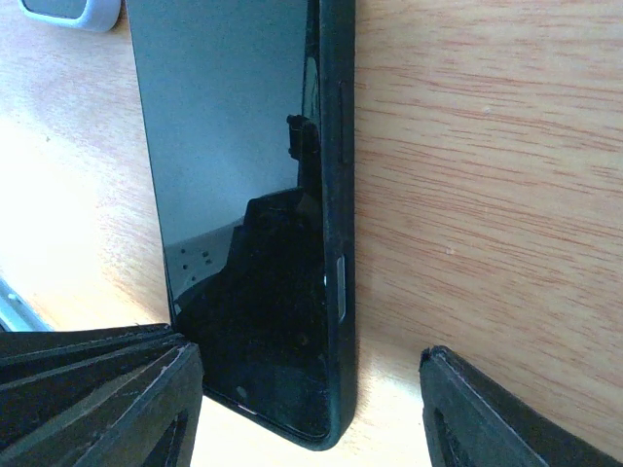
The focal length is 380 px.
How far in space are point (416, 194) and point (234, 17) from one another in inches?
2.55

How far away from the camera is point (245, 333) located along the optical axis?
0.393ft

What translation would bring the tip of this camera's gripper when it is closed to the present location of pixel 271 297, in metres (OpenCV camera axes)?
(-0.011, -0.015, 0.015)

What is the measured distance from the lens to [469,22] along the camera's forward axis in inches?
3.09

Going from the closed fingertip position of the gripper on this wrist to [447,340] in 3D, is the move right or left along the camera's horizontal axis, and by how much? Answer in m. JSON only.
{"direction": "right", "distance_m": 0.033}

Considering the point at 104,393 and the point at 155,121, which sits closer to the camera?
the point at 104,393

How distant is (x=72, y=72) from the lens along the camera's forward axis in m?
0.179

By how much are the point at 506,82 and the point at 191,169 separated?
90mm

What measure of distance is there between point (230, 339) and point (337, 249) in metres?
0.054

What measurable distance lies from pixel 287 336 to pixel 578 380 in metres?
0.069

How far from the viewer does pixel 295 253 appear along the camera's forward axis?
0.331 ft

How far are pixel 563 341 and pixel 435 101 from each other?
0.190 ft

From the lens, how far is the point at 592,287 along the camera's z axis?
0.242 ft

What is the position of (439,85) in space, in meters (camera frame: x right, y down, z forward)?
(0.029, -0.032, 0.084)

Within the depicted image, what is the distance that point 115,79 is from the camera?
0.159 meters

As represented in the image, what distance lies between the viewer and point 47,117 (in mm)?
204

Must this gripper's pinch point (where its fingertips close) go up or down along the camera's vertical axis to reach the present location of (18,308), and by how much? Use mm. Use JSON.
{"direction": "down", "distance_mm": 26}

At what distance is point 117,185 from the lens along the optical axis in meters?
0.172

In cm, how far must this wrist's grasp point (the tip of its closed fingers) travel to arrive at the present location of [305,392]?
1.9

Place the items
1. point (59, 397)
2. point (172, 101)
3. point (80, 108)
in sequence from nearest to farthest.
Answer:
point (59, 397), point (172, 101), point (80, 108)

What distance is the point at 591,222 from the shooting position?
0.072m

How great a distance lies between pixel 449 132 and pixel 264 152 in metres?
0.046

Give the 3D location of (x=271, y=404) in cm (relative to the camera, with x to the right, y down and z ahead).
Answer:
(-1.2, 5.4, 11.9)

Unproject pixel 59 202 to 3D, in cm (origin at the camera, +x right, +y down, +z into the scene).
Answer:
(-13.9, -1.6, 21.2)

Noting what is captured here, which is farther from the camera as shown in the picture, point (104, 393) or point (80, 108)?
point (80, 108)

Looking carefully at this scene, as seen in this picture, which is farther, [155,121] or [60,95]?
[60,95]

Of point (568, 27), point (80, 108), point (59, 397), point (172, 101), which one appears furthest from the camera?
point (80, 108)
